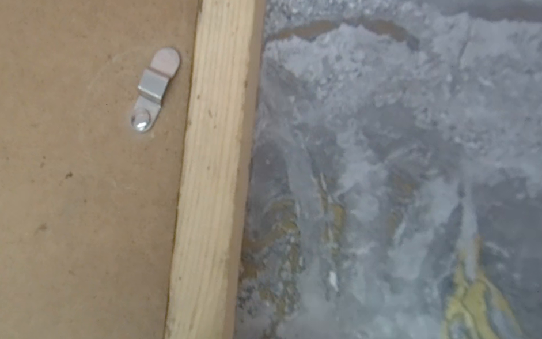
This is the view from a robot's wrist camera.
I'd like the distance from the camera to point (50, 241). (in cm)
about 10.4 centimetres
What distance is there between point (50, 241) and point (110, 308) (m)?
about 0.027 metres
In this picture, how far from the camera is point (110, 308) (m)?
about 0.104 metres
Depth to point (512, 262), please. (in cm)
about 10.7 centimetres
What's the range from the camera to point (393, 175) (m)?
about 0.112 metres
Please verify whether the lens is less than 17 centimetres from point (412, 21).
yes
